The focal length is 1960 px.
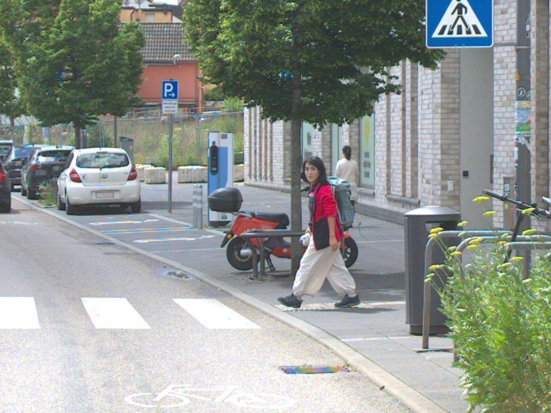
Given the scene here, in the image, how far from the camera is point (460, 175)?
32191 millimetres

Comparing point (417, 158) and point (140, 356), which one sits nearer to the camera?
point (140, 356)

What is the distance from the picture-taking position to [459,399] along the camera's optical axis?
12260 mm

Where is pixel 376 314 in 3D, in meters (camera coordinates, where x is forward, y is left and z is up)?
(18.55, -0.95, -1.02)

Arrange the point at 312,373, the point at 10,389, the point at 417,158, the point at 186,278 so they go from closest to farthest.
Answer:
1. the point at 10,389
2. the point at 312,373
3. the point at 186,278
4. the point at 417,158

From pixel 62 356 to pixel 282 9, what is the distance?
791 cm

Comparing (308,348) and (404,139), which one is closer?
(308,348)

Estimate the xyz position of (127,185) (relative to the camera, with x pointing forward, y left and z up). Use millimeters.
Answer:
(44356, 3334, 467)

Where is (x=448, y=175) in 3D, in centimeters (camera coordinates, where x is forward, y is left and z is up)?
(3274, -289, 52)

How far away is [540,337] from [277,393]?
343 cm

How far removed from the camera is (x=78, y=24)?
49.0 m

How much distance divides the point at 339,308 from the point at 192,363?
4.99 meters

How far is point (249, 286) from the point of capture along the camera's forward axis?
22.9m

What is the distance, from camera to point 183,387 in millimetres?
13130

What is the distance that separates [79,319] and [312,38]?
609cm

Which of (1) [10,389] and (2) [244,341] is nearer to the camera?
(1) [10,389]

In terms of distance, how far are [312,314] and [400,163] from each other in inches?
766

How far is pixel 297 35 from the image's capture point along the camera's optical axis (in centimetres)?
2285

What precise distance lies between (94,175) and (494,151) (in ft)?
47.5

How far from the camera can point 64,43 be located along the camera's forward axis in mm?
48743

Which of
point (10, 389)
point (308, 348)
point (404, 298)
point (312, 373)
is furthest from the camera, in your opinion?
point (404, 298)

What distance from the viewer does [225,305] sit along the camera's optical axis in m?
20.6

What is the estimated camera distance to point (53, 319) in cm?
1853
